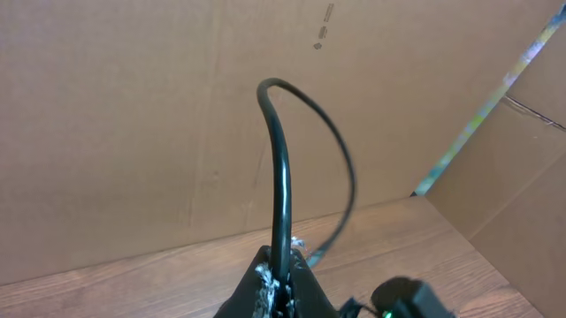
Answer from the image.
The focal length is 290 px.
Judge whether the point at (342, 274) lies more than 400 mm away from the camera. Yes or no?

Yes.

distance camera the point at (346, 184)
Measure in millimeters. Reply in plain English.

851 mm, roughly.

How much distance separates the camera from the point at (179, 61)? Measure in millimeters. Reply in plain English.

The depth is 423 mm.

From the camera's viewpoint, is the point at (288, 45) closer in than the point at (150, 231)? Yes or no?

Yes.

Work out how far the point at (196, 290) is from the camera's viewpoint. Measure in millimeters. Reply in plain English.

642 mm.

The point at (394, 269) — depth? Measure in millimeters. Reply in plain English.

The camera is 815 mm from the point at (394, 269).

